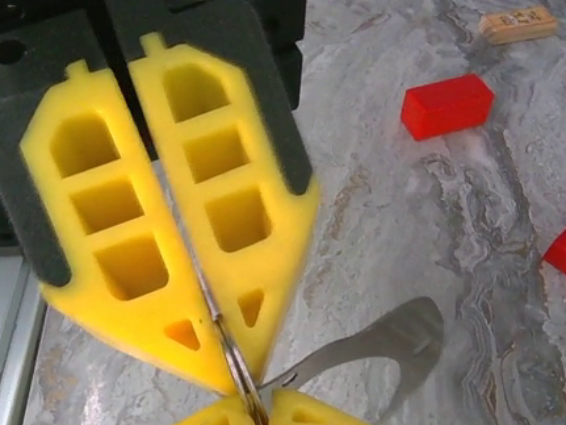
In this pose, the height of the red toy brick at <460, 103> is 3.1 centimeters.
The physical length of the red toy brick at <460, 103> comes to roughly 6.7 centimeters.
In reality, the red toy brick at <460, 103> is 3.8 centimeters wide.
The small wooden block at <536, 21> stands 1.6 centimeters high.
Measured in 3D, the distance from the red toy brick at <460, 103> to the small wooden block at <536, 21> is 16.4 centimeters.
